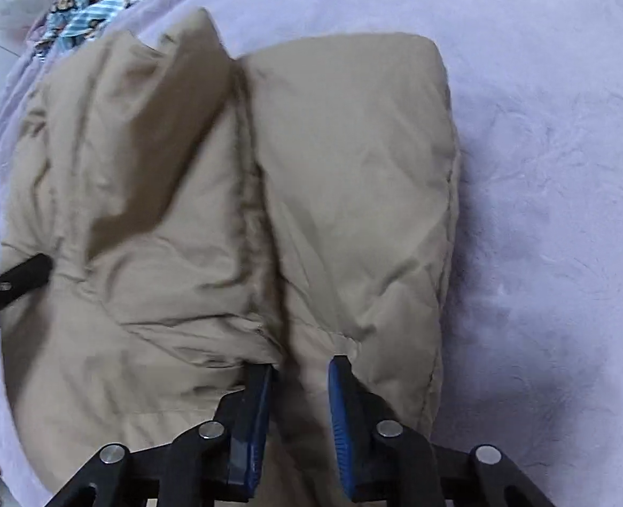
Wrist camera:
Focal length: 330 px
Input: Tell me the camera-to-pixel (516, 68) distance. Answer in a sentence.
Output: The range from the camera to pixel (516, 68) is 156 mm.
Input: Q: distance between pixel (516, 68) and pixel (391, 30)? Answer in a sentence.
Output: In the real scene, pixel (516, 68) and pixel (391, 30) are separated by 91 mm, point to point.
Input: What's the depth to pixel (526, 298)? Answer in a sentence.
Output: Pixel (526, 298) sits 135 mm from the camera.
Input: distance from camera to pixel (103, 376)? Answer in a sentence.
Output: The camera sees pixel (103, 376) at a depth of 119 mm.
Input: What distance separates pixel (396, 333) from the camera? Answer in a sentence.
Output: From the lens, pixel (396, 333) is about 98 mm away.
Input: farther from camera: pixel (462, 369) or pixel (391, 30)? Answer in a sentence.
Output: Given pixel (462, 369) and pixel (391, 30), the farther one from the lens is pixel (391, 30).
